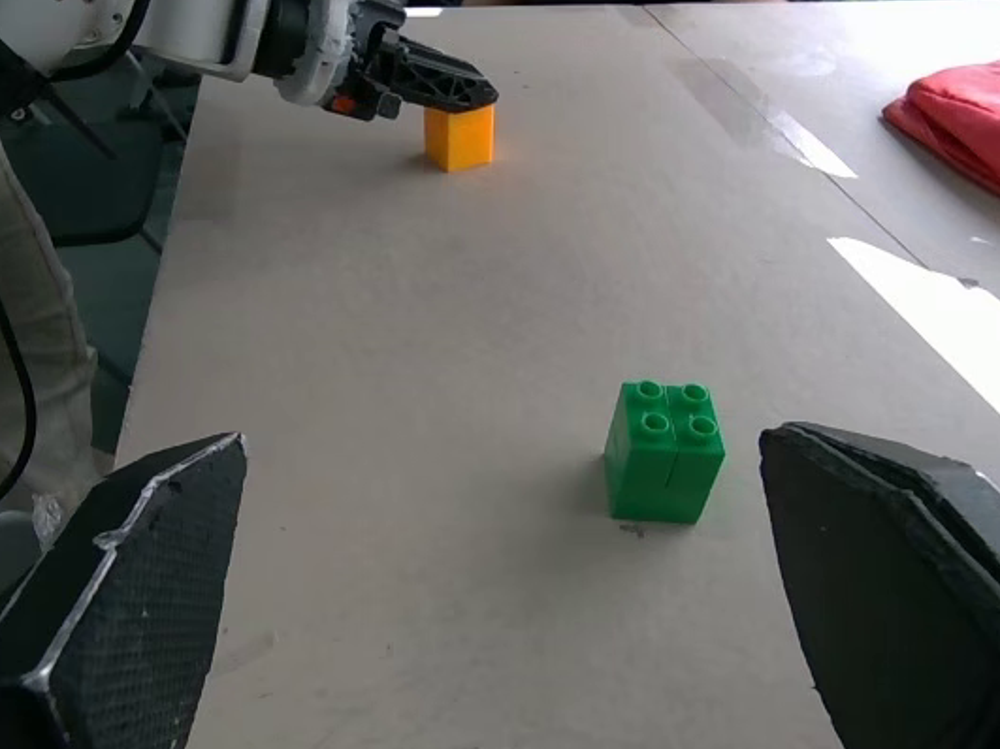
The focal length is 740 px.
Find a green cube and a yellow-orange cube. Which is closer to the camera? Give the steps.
Green cube: pixel (665, 450), depth ≈ 22.8 cm
Yellow-orange cube: pixel (460, 140), depth ≈ 42.2 cm
Compare the depths: 22.8 < 42.2
Answer: green cube
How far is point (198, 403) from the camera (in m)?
0.293
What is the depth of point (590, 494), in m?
0.260
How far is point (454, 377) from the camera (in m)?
0.304
